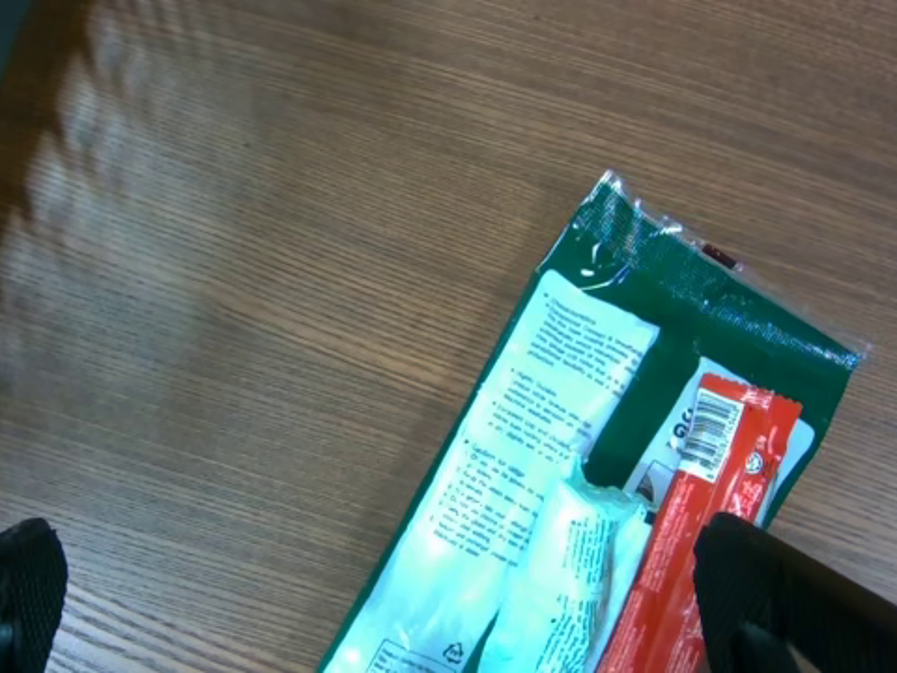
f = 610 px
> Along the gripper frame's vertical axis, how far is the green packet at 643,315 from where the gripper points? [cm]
Go 2.6 cm down.
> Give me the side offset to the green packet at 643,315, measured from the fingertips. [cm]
Looks like 10.5 cm to the right.
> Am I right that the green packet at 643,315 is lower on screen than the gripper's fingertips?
No.
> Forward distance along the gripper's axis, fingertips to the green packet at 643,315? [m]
Roughly 0.154 m.
